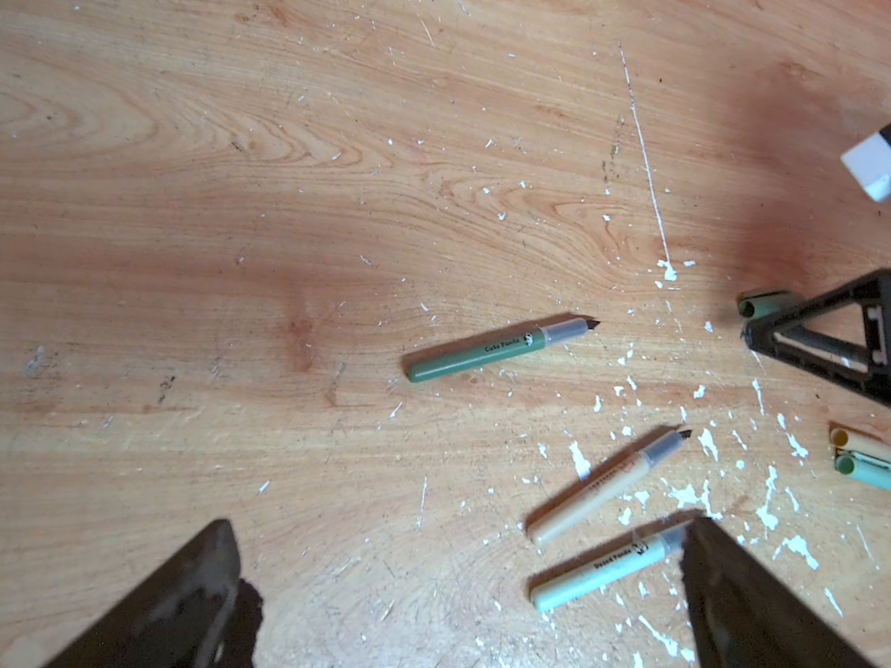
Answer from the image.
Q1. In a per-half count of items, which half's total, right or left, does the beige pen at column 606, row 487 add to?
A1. Right.

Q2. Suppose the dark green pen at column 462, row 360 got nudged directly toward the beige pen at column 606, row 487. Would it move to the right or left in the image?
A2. Right.

